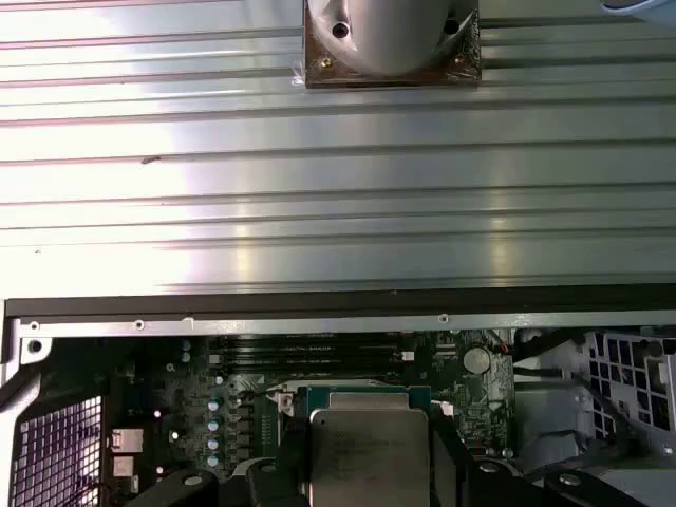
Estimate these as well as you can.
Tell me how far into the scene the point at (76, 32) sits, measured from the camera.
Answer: Roughly 400 millimetres
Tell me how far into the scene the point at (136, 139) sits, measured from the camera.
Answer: Roughly 385 millimetres
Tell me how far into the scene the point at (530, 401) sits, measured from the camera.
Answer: Roughly 336 millimetres
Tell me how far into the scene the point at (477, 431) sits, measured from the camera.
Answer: Roughly 321 millimetres
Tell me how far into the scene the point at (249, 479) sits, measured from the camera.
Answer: Roughly 100 millimetres
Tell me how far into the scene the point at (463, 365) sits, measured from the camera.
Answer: Roughly 327 millimetres
